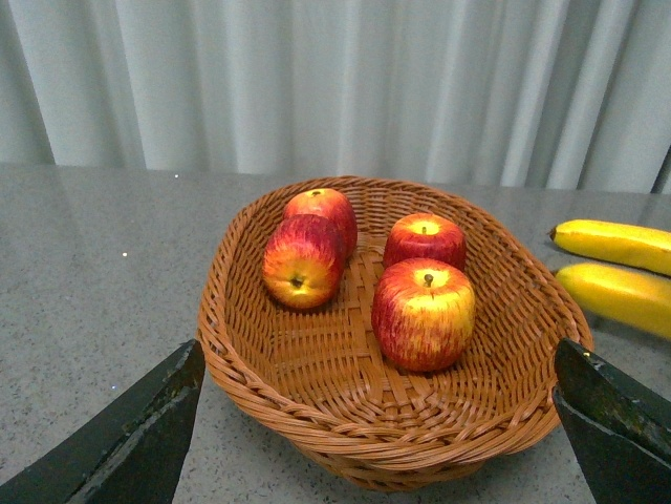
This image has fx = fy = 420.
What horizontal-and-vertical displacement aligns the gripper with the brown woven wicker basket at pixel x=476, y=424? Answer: 52 mm right / 83 mm down
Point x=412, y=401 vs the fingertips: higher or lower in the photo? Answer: lower
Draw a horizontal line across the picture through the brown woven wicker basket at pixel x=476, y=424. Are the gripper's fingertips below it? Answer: no
